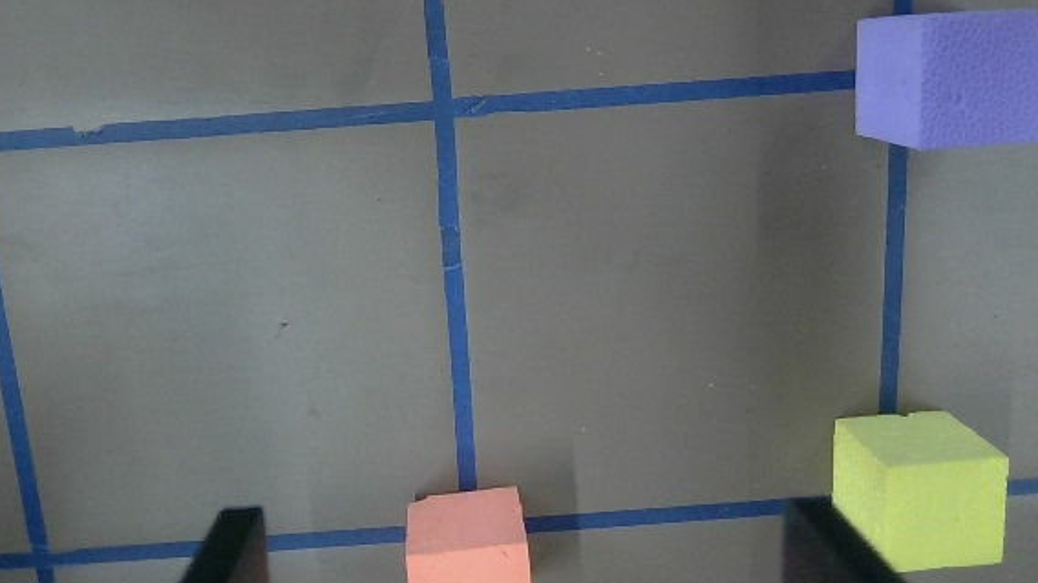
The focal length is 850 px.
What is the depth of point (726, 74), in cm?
43.7
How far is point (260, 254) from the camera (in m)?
0.451
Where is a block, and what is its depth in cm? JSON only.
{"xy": [466, 554], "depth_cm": 42.1}
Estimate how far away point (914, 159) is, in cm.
44.7
